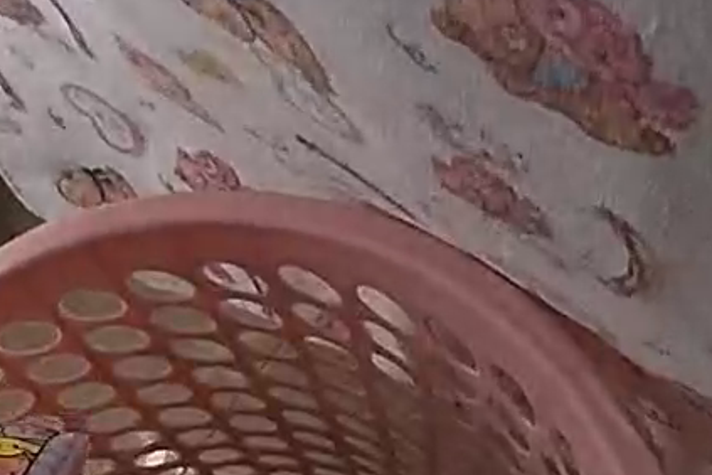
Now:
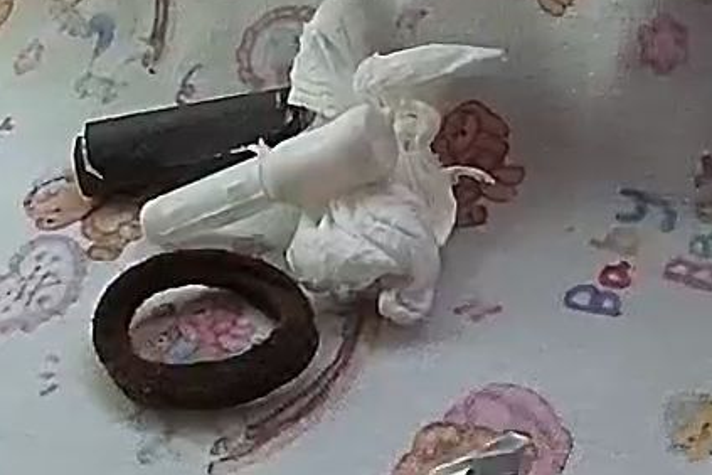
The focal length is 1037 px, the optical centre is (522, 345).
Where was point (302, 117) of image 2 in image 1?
out of view
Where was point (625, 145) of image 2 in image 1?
out of view
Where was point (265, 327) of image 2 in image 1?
out of view
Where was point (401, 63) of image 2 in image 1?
out of view
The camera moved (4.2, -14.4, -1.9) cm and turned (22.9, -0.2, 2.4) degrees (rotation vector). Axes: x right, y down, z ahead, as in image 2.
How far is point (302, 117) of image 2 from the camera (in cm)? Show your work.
In image 1: out of view, so can't triangulate
Depth ≈ 20.2 cm
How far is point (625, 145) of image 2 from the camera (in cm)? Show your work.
In image 1: out of view, so can't triangulate
Depth ≈ 18.9 cm
